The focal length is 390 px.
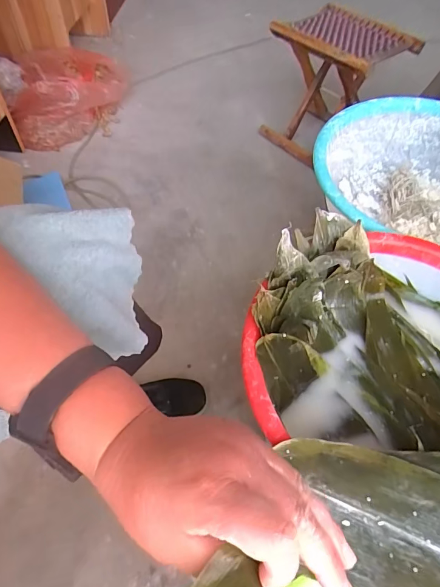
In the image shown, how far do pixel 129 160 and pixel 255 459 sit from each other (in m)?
1.161

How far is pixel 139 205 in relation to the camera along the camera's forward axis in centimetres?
110.4

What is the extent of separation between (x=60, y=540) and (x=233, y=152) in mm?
1074

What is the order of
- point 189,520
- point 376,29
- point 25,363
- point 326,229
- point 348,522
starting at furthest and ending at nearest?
point 376,29
point 326,229
point 348,522
point 25,363
point 189,520

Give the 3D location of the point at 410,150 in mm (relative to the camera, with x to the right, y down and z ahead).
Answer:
(371, -278, 764)

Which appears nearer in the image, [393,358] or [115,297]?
[115,297]

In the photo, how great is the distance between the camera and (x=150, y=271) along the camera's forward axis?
3.161 feet

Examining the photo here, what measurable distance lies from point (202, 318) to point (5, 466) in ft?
1.560

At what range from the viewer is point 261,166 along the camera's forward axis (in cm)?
116.0

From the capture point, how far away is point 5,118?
45.89 inches

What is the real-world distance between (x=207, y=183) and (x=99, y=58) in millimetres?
874

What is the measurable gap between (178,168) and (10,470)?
0.907m

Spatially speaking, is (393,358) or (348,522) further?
(393,358)

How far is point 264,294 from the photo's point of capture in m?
0.456

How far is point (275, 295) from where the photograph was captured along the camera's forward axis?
47.2cm

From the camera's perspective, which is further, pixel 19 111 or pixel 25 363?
pixel 19 111

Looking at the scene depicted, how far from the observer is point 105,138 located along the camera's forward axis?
134.8 cm

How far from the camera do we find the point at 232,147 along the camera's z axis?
1.247 meters

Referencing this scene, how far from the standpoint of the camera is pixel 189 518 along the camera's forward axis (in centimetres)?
19.6

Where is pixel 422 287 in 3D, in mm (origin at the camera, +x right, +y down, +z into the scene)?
(288, -9, 559)

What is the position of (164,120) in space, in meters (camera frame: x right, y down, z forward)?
(-0.186, -0.576, 1.295)

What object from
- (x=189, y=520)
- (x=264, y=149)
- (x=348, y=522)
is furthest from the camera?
(x=264, y=149)

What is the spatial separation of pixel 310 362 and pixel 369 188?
0.431 m
